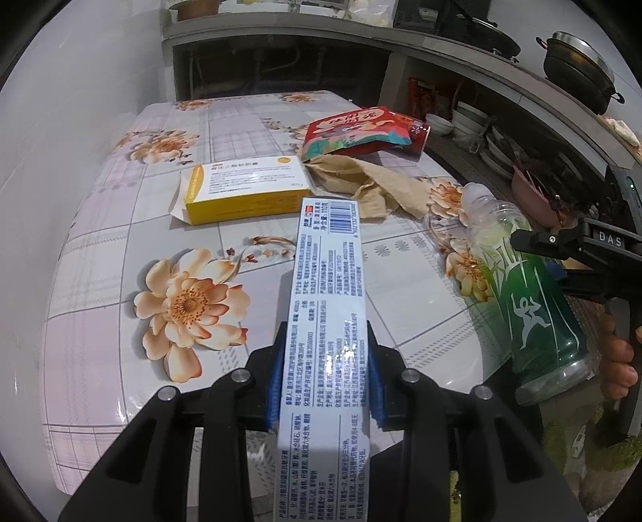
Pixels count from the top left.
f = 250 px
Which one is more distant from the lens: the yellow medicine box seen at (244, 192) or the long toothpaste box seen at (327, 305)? the yellow medicine box
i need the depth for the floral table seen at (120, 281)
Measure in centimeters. about 15.9 centimetres
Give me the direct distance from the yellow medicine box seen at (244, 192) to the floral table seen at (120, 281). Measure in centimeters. about 13.5 centimetres
